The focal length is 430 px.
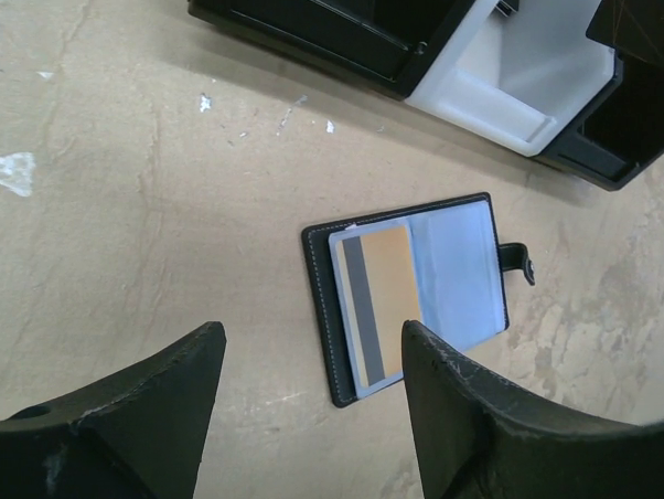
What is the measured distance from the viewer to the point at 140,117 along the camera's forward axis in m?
0.193

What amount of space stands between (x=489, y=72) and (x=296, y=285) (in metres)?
0.222

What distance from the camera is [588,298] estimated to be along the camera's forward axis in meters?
0.390

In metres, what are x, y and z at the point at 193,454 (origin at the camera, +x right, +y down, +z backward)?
(-0.037, 0.055, -0.114)

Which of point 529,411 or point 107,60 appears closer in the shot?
point 529,411

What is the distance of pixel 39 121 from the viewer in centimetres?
17.2

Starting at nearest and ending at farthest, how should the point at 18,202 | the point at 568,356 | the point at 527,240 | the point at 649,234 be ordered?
the point at 18,202 < the point at 527,240 < the point at 568,356 < the point at 649,234

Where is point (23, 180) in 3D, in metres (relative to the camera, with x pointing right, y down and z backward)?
(-0.122, -0.027, -0.169)

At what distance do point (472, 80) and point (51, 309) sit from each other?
0.239 m

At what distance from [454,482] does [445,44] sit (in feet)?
0.671

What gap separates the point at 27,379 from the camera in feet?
0.549

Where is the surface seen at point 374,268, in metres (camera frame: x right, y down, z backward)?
(0.025, 0.011, -0.248)

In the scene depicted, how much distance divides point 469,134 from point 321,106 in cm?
12.3

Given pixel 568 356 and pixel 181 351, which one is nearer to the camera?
pixel 181 351

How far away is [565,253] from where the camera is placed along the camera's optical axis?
0.371 meters

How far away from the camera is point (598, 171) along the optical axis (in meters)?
0.345

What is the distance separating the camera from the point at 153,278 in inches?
7.63

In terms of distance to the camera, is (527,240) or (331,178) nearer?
(331,178)

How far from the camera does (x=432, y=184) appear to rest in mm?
288

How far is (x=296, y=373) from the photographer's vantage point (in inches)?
9.06

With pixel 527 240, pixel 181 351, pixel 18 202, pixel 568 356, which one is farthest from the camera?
pixel 568 356

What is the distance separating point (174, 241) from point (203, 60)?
0.291 ft

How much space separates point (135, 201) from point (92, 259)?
31 mm
